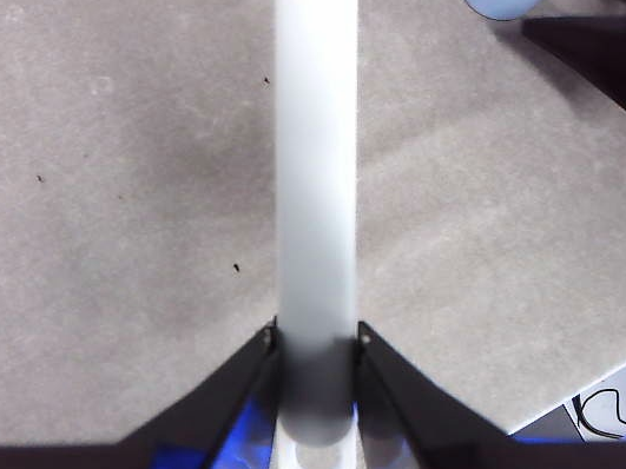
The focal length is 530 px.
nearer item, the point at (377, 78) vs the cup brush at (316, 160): cup brush at (316, 160)
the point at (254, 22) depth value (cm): 34.4
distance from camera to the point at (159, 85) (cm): 32.8
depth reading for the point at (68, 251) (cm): 29.8
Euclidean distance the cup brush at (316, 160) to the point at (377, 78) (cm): 25.2
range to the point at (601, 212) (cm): 33.5
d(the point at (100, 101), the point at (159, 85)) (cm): 3.6
